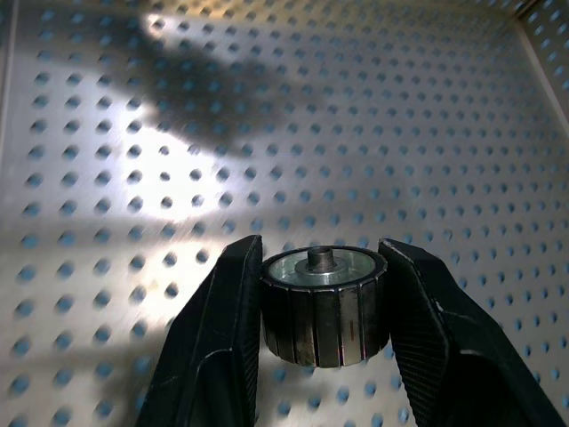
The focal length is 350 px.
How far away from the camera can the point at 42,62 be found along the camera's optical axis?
186 millimetres

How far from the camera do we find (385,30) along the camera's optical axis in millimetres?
272

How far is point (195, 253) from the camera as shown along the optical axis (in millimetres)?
173

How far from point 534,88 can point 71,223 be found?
361 millimetres

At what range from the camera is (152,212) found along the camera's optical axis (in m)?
0.174

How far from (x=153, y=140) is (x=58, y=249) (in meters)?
0.072

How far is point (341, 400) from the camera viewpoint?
0.167m

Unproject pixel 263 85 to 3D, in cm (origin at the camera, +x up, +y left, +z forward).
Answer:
(8.3, 1.1, 22.0)

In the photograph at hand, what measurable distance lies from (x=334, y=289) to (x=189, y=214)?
12.1cm

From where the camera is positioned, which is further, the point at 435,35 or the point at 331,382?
the point at 435,35

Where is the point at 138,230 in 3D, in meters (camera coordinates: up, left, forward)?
(-0.007, 0.069, 0.169)

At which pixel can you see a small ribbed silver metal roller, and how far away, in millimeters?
(322,305), 75 millimeters

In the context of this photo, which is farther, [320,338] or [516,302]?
[516,302]

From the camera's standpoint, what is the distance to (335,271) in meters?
0.084

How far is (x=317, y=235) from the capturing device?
0.635ft

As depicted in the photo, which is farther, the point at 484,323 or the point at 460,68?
the point at 460,68

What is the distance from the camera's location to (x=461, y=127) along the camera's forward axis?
0.256 m

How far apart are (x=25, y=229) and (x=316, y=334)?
0.148 m
